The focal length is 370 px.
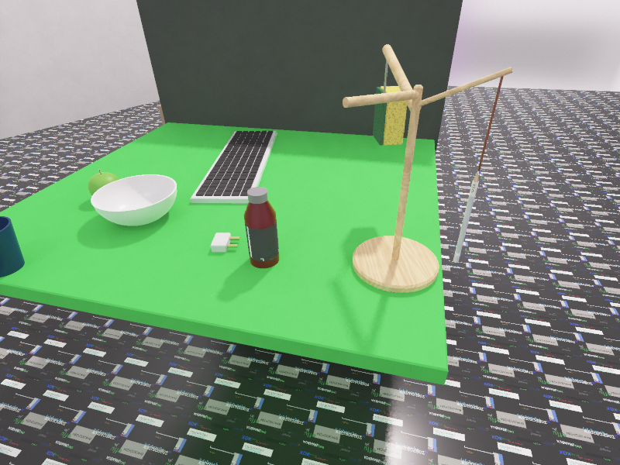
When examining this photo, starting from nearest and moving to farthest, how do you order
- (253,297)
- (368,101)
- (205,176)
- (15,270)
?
(368,101) < (253,297) < (15,270) < (205,176)

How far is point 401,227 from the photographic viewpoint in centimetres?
54.9

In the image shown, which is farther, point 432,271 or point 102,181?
point 102,181

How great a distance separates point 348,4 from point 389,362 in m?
0.893

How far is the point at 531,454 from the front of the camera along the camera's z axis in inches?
37.94

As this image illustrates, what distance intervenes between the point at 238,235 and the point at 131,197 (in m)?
0.269

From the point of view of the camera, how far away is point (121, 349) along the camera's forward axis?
4.180ft

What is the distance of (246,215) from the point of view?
0.555 meters

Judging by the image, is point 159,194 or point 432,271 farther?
point 159,194

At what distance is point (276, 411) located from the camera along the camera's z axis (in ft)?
3.524

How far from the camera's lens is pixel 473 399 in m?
1.094

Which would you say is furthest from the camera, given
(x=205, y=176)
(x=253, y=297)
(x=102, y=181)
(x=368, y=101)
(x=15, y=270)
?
(x=205, y=176)

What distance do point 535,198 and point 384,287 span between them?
198.2 centimetres

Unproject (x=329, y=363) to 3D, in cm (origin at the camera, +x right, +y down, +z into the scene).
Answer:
(6.5, 42.9, 120.8)

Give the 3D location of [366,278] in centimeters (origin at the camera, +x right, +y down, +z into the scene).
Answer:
(8.4, 6.9, 55.4)

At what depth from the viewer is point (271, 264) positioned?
0.596 m

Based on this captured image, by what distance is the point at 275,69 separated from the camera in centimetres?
108.0

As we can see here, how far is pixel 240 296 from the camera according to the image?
542 mm

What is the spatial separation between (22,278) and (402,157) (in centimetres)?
84.0

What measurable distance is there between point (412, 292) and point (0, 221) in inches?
26.09

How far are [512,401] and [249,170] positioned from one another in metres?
1.002

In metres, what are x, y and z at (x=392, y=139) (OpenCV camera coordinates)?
(0.141, -0.158, 0.629)

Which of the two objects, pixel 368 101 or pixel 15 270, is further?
pixel 15 270
